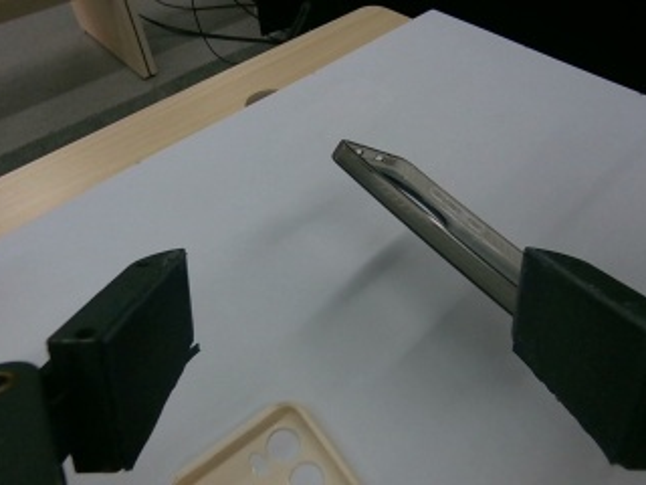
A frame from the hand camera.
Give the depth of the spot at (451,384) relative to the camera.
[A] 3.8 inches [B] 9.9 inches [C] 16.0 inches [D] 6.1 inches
[B] 9.9 inches
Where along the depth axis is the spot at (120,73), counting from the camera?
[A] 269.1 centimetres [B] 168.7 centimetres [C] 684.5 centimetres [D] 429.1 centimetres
[B] 168.7 centimetres
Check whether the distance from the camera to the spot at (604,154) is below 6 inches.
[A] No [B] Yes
[A] No
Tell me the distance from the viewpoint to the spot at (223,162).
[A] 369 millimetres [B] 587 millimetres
[A] 369 millimetres
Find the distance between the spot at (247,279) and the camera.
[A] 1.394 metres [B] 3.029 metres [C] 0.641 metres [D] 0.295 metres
[D] 0.295 metres
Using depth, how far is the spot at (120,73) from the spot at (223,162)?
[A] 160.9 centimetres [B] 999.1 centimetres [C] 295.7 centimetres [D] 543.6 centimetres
[A] 160.9 centimetres
